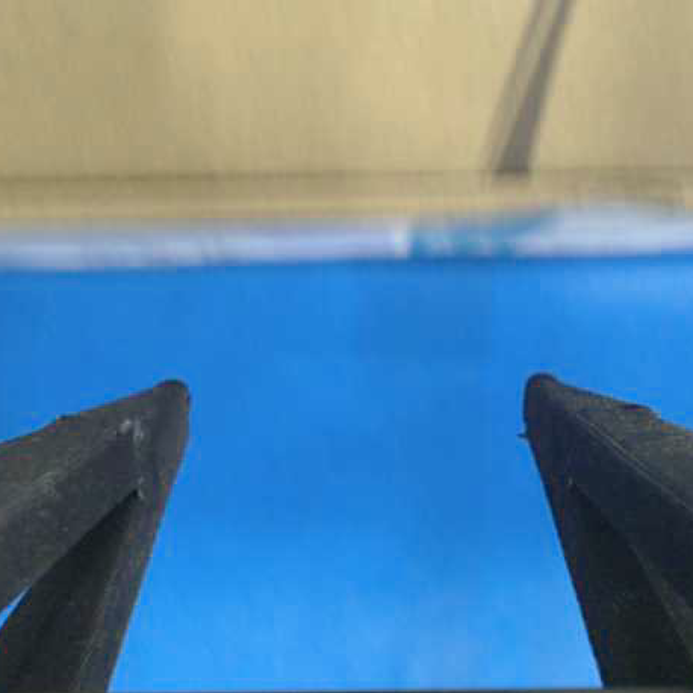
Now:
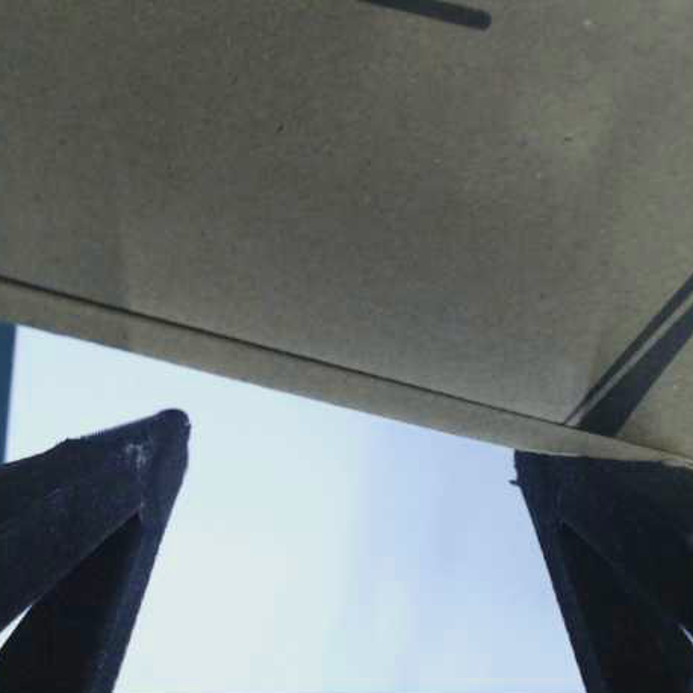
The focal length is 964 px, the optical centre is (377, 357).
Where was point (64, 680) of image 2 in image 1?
on the gripper
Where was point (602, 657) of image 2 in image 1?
on the gripper
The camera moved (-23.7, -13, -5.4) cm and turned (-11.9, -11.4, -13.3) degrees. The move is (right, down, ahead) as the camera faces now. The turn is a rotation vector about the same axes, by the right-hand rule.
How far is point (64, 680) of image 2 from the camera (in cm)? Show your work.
Same point in image 1: it moves with the camera, so can't triangulate
Estimated depth: about 11.4 cm
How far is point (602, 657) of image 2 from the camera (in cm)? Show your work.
Same point in image 1: it moves with the camera, so can't triangulate
Estimated depth: about 12.3 cm
